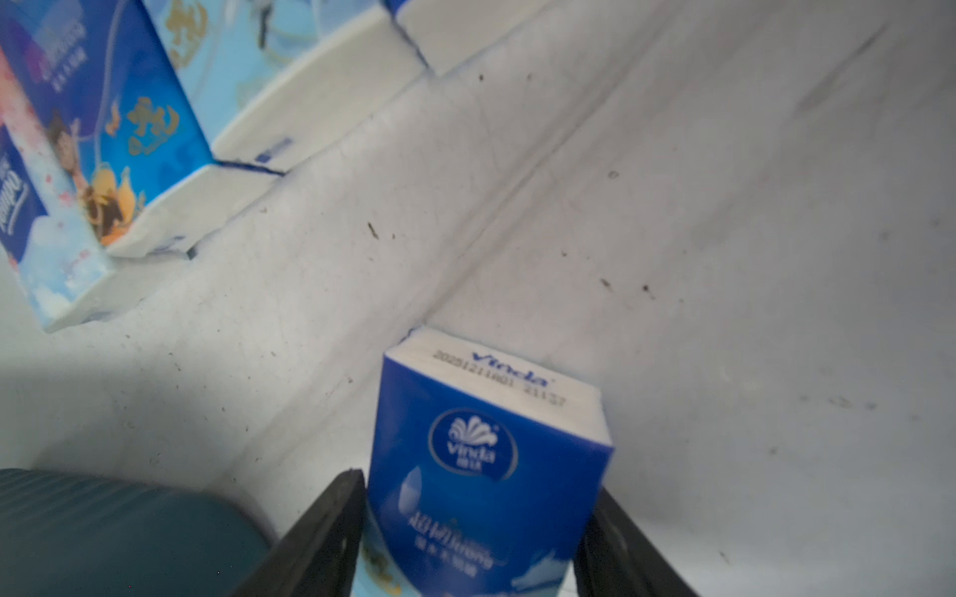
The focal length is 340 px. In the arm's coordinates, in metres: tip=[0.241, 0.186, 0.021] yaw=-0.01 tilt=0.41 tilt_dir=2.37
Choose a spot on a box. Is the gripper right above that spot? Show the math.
Box: pixel (103, 532)
Where the gripper would land: (468, 490)
Error right in the image ≈ -0.129 m
Error up in the image ≈ -0.031 m
Image right, in the arm's axes = (cos(yaw), sin(yaw)) = (cos(-0.01), sin(-0.01)) = (1.000, -0.010)
Image up, in the arm's axes = (-sin(yaw), cos(yaw)) = (0.010, 1.000)
Move = error right * image right + error up * image up = -0.129 * (1.000, -0.010) + (-0.031) * (0.010, 1.000) = (-0.129, -0.030) m
Goal = tip + move = (0.241, 0.186) + (-0.129, -0.030) = (0.112, 0.156) m
Distance to move = sqrt((-0.129)^2 + (-0.030)^2) = 0.132 m
Lined up (within 0.02 m)? 0.132 >= 0.02, so no
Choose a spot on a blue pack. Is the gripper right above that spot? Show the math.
Blue pack: pixel (487, 455)
Where the gripper would land: (468, 490)
Error right in the image ≈ 0.010 m
Error up in the image ≈ 0.024 m
Image right, in the arm's axes = (cos(yaw), sin(yaw)) = (cos(-0.01), sin(-0.01)) = (1.000, -0.010)
Image up, in the arm's axes = (-sin(yaw), cos(yaw)) = (0.010, 1.000)
Move = error right * image right + error up * image up = 0.010 * (1.000, -0.010) + 0.024 * (0.010, 1.000) = (0.010, 0.024) m
Goal = tip + move = (0.241, 0.186) + (0.010, 0.024) = (0.251, 0.210) m
Distance to move = sqrt(0.010^2 + 0.024^2) = 0.026 m
Lined up (within 0.02 m)? 0.026 >= 0.02, so no
